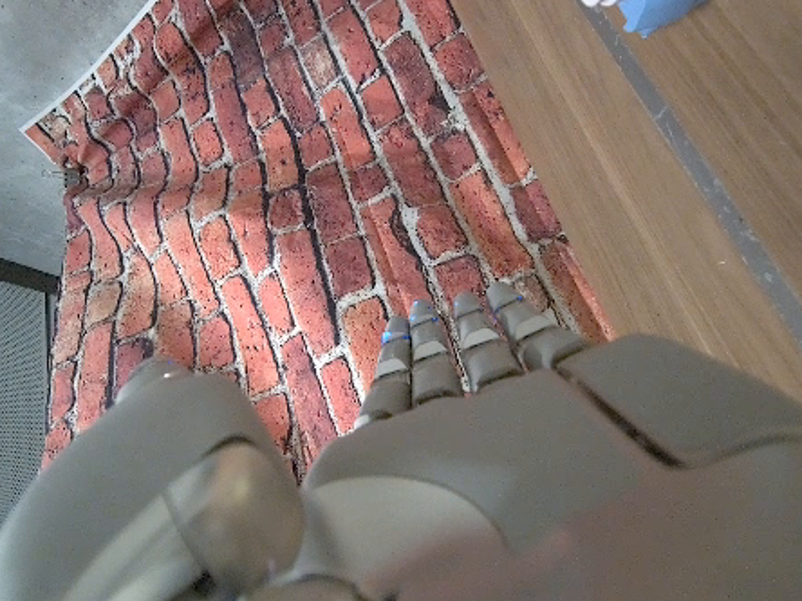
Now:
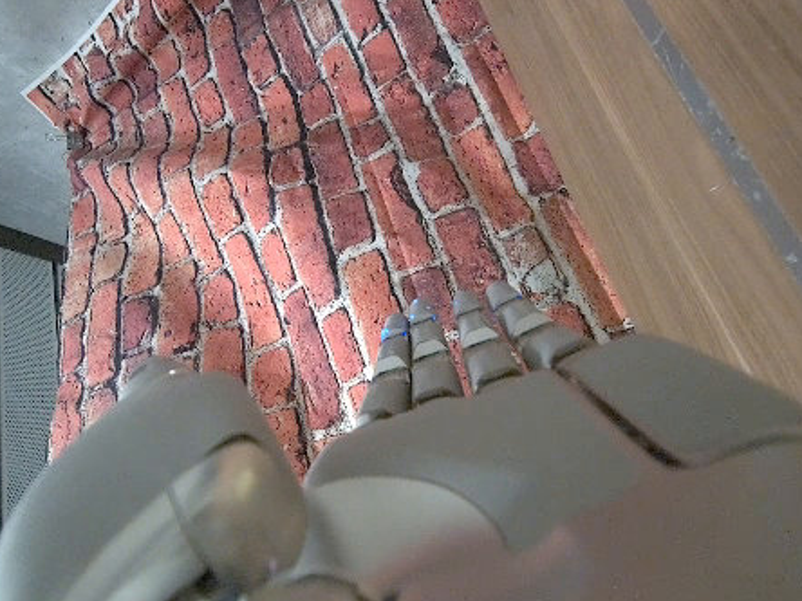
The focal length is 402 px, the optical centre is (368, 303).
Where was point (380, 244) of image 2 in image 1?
[379, 291]
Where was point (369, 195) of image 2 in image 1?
[368, 241]
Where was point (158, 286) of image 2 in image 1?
[152, 328]
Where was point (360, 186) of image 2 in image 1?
[359, 231]
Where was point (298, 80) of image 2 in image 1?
[297, 122]
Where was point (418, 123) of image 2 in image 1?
[416, 168]
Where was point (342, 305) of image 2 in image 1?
[341, 354]
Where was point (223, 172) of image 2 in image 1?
[221, 214]
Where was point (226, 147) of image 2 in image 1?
[224, 187]
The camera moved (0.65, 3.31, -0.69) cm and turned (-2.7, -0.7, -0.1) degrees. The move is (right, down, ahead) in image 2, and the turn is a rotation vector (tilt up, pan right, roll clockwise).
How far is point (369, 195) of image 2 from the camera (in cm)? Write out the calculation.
Same point in image 1: (368, 241)
Lens distortion: small, but non-square pixels can throw off triangulation
Depth ≈ 58.1 cm
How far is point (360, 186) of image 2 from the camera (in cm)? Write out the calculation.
Same point in image 1: (359, 231)
Lens distortion: small, but non-square pixels can throw off triangulation
Depth ≈ 59.2 cm
